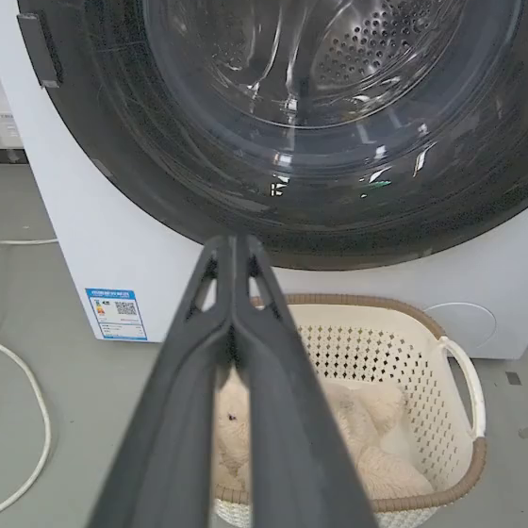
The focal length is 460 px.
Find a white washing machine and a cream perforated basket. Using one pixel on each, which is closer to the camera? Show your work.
White washing machine: at (347, 75), depth ≈ 44.8 cm
Cream perforated basket: at (372, 339), depth ≈ 59.2 cm
Compare the depths: 44.8 < 59.2
Answer: white washing machine
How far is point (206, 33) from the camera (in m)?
0.431
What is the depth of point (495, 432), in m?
0.591
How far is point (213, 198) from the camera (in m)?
0.465
